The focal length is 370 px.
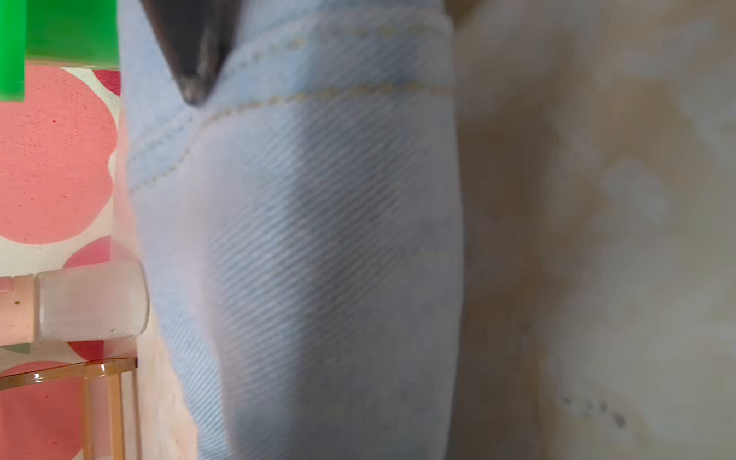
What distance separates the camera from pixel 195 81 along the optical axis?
64mm

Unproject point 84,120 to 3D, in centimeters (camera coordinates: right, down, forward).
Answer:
(-32.0, -11.6, 38.0)

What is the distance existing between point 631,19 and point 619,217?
34 mm

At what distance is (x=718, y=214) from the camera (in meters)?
0.068

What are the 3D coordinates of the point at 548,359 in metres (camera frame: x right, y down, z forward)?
(0.039, 0.027, 0.085)

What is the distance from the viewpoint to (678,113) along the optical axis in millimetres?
71

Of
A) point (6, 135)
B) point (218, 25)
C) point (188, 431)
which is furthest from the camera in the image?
point (6, 135)

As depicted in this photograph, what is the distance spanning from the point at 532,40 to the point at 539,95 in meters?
0.012

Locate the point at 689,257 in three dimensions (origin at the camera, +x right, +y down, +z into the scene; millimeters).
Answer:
(54, 5, 70)

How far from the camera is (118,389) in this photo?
30.9cm

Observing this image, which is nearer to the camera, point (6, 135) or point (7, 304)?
point (7, 304)

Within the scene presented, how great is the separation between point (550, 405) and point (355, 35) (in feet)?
0.266

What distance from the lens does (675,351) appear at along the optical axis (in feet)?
0.233

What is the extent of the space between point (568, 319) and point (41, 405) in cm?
57.9

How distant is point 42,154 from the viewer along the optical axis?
0.362 m

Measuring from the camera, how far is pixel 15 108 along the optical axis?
33.8 cm

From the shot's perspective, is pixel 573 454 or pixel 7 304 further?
pixel 7 304

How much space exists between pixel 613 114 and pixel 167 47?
0.272ft

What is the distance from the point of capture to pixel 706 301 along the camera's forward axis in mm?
69

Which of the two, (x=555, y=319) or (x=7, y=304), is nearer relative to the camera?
(x=555, y=319)

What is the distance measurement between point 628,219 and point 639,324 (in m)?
0.018

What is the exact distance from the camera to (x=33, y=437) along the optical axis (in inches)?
15.93

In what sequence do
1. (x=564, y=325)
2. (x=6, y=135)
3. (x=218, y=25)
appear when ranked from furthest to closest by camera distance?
(x=6, y=135) > (x=564, y=325) > (x=218, y=25)
